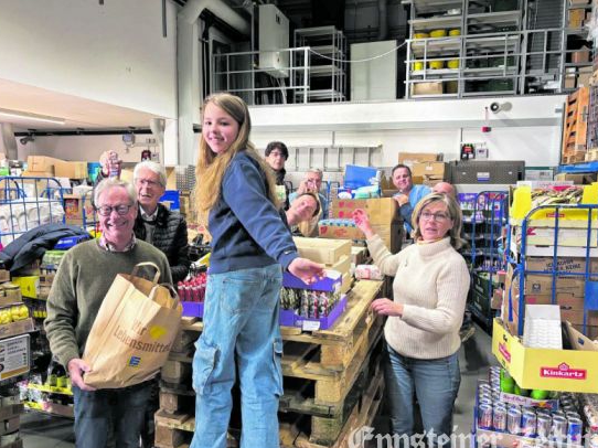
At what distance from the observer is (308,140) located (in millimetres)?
9804

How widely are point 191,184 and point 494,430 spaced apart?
636 centimetres

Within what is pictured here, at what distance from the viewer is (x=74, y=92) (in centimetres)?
664

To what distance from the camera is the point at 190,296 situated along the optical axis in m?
2.27

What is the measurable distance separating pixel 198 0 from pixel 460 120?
18.0 feet

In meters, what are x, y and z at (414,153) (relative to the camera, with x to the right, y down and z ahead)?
(2.12, -1.29, 8.48)

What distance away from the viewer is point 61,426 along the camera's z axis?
310 centimetres

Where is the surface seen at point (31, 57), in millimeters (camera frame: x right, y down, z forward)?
(-3429, -2128, 5892)

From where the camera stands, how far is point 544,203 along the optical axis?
2579 millimetres

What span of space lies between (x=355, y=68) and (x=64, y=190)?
7.11 metres

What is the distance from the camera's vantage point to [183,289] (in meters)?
2.28

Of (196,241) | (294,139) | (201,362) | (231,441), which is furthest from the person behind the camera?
(294,139)

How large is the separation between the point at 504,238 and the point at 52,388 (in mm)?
4338

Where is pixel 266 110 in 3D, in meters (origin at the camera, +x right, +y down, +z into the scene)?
(-0.65, -2.25, 9.15)

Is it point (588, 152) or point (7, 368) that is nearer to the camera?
point (7, 368)

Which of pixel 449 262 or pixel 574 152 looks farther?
pixel 574 152

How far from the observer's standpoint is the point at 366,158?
9.67m

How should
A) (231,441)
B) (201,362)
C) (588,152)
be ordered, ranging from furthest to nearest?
(588,152) → (231,441) → (201,362)

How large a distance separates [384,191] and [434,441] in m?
5.08

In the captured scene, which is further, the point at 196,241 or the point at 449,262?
the point at 196,241

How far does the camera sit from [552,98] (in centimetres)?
785

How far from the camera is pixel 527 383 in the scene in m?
2.08

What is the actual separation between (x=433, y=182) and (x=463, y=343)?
3278 millimetres
